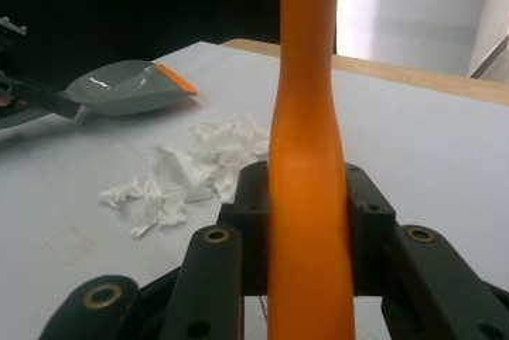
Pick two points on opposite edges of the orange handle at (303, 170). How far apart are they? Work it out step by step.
Actual size ≈ 2.0 cm
Opposite edges: (271, 171), (343, 169)
Size in pixels = √((343 - 271)² + (171 - 169)²) = 72 px
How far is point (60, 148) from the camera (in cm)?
39.0
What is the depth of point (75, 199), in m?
0.306
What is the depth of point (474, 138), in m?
0.304
